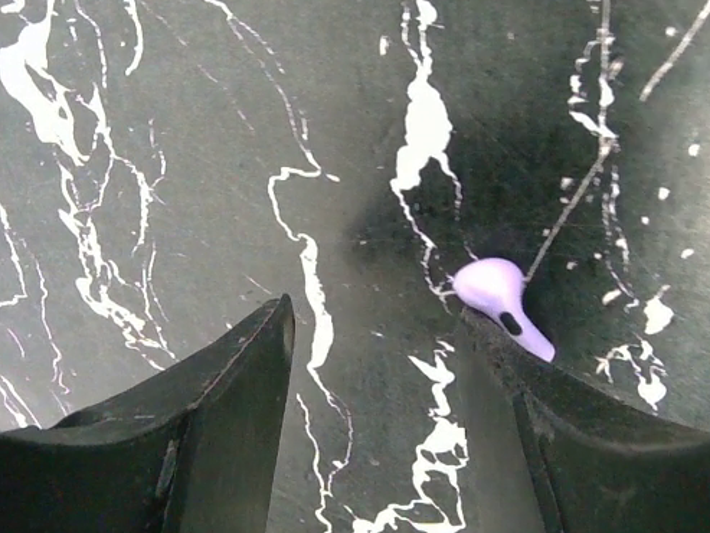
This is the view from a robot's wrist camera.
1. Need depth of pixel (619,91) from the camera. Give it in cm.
Estimated at 10.8 cm.
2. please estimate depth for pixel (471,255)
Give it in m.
0.141 m from the camera.
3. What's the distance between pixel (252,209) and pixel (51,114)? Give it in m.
I'd say 0.075 m.
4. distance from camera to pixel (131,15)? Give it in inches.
5.8 in from the camera.
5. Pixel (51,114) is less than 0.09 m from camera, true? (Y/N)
N
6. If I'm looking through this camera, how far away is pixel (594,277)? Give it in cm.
Estimated at 13.0 cm.
